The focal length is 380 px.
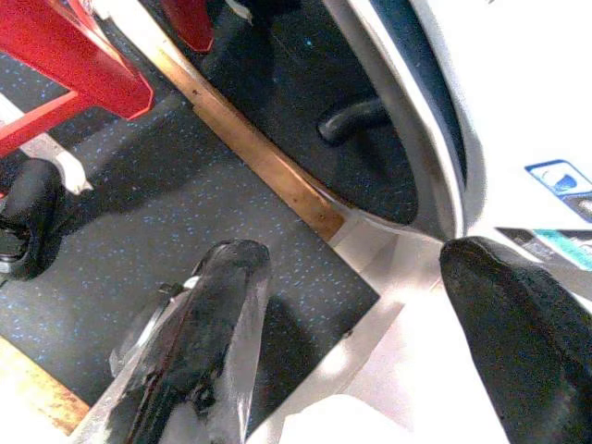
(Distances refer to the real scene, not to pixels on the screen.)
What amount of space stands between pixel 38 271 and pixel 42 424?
0.255m

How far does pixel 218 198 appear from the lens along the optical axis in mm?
628

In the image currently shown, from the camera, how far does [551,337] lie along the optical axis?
0.199 feet

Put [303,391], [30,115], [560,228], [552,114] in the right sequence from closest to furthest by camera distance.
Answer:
1. [552,114]
2. [560,228]
3. [30,115]
4. [303,391]

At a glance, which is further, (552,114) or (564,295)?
(552,114)

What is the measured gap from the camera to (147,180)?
60.9cm

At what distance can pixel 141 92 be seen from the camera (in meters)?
0.575

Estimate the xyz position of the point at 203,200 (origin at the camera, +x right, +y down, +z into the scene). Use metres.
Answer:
(-0.154, -0.030, 0.625)

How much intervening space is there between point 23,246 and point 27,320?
0.135m

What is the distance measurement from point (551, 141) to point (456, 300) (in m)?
0.095

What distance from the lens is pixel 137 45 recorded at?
2.011 feet

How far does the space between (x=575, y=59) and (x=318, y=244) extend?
55.6 centimetres

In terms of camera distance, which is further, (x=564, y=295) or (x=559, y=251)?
(x=559, y=251)

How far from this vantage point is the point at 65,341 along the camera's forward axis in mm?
604

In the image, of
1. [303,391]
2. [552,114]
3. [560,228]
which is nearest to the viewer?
[552,114]

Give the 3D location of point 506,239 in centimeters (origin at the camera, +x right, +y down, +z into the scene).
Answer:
(13.5, 1.3, 24.0)

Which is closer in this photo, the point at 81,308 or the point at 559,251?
the point at 559,251

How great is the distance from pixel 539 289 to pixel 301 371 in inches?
25.88

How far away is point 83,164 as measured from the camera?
1.942 feet

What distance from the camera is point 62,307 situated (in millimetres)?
599

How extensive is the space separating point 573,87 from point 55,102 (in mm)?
549

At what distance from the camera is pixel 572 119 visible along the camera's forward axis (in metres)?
0.132

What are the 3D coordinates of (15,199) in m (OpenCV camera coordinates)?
(-0.416, -0.028, 0.553)
